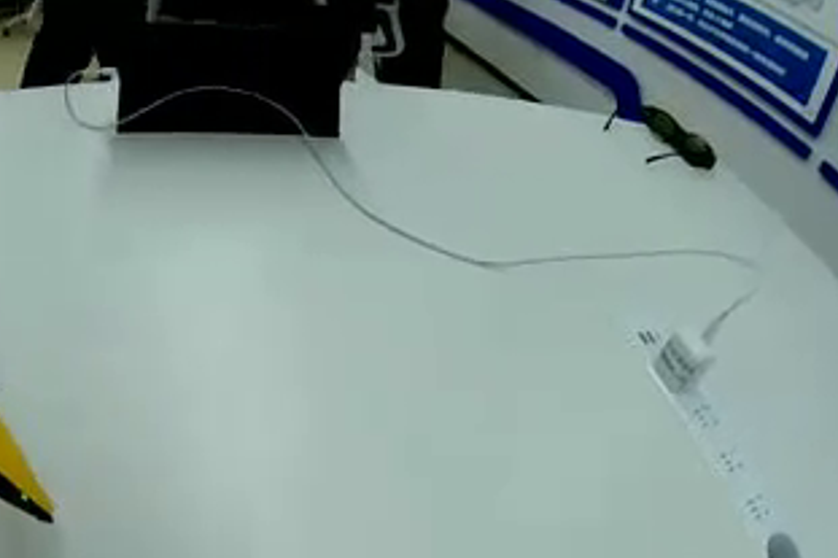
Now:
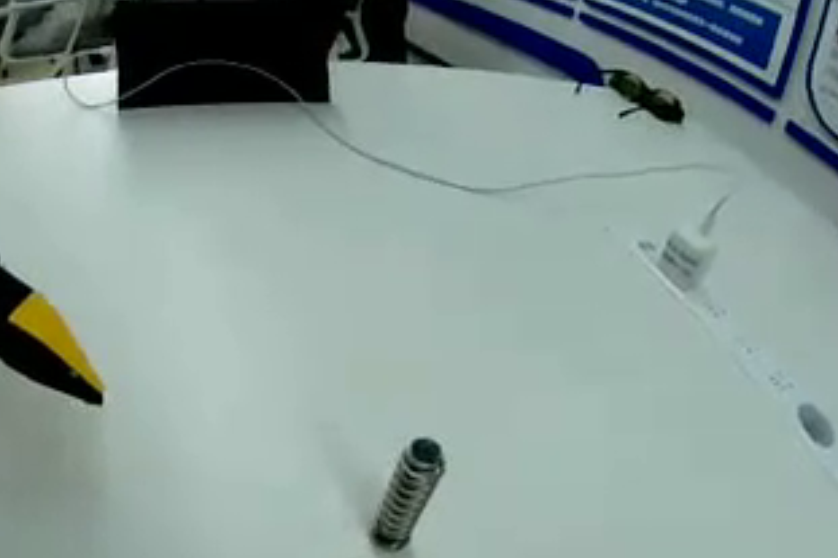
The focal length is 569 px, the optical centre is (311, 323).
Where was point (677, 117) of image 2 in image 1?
[709, 163]
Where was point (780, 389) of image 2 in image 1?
[755, 516]
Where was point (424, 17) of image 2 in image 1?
[464, 10]
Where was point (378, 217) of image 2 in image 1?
[366, 294]
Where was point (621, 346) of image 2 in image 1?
[595, 465]
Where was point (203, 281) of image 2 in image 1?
[174, 367]
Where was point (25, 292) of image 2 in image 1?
out of view
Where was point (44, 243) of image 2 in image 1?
[24, 303]
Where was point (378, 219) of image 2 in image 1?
[366, 297]
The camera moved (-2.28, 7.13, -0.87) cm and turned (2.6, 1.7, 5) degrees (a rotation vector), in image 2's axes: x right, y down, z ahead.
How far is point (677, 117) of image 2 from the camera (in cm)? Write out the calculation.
In image 1: (709, 163)
Lens distortion: too large to triangulate
Estimated depth ≈ 79.2 cm
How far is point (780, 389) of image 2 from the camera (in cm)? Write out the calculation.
In image 1: (755, 516)
Lens distortion: too large to triangulate
Estimated depth ≈ 30.4 cm
